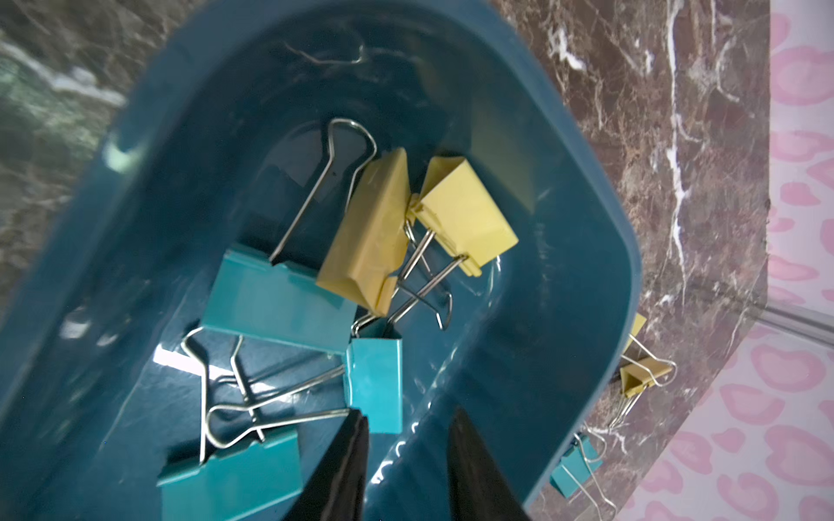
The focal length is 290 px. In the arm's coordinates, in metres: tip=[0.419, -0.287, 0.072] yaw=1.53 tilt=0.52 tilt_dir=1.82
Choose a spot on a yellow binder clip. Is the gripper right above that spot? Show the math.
Yellow binder clip: at (453, 207)
Going straight down, the gripper lands at: (364, 356)
Gap right in the picture ≈ 0.035 m
Gap up in the picture ≈ 0.060 m
Picture right, in the arm's axes = (cos(yaw), sin(yaw)) = (cos(1.53), sin(1.53)) = (0.041, 0.999)
Picture up, in the arm's axes = (-sin(yaw), cos(yaw)) = (-0.999, 0.041)
Move = gap right × picture right + gap up × picture up = 0.035 × (0.041, 0.999) + 0.060 × (-0.999, 0.041) = (-0.059, 0.037) m
Target = tip + move = (0.419, -0.287) + (-0.059, 0.037) = (0.360, -0.250) m
Distance to move = √((-0.059)² + 0.037²) = 0.070 m
Lined up (within 0.02 m)? 0.070 ≥ 0.02, so no
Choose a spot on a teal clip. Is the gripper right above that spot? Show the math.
Teal clip: at (267, 302)
Going straight down, the gripper lands at: (364, 356)
Gap right in the picture ≈ -0.034 m
Gap up in the picture ≈ 0.034 m
Picture right, in the arm's axes = (cos(yaw), sin(yaw)) = (cos(1.53), sin(1.53)) = (0.041, 0.999)
Picture up, in the arm's axes = (-sin(yaw), cos(yaw)) = (-0.999, 0.041)
Move = gap right × picture right + gap up × picture up = -0.034 × (0.041, 0.999) + 0.034 × (-0.999, 0.041) = (-0.035, -0.033) m
Target = tip + move = (0.419, -0.287) + (-0.035, -0.033) = (0.384, -0.320) m
Distance to move = √((-0.035)² + (-0.033)²) = 0.048 m
Lined up (within 0.02 m)? 0.048 ≥ 0.02, so no
